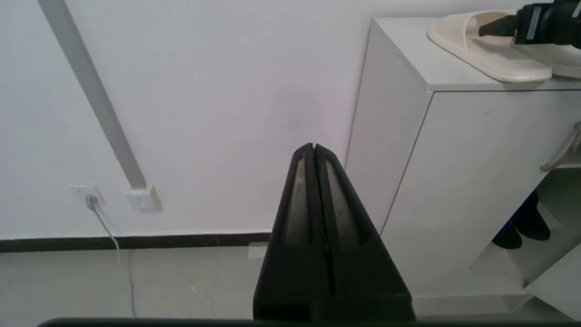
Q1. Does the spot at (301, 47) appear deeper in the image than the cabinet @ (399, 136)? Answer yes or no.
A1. yes

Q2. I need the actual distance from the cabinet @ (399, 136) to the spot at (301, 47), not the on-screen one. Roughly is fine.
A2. about 30 centimeters

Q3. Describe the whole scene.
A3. This is an indoor view of a plain white wall with a dark baseboard above a pale, shiny floor. A white cabinet stands on the right with an off-white slipper-like item on top, and dark shoe-like items can be seen low down beside it. A dark gripper reaches into view from the bottom centre, and a cable is plugged in at the wall on the left.

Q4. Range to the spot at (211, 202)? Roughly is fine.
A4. about 96 centimeters

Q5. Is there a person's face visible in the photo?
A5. No, there isn't.

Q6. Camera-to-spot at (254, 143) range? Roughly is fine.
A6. about 80 centimeters

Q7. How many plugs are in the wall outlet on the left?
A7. One.

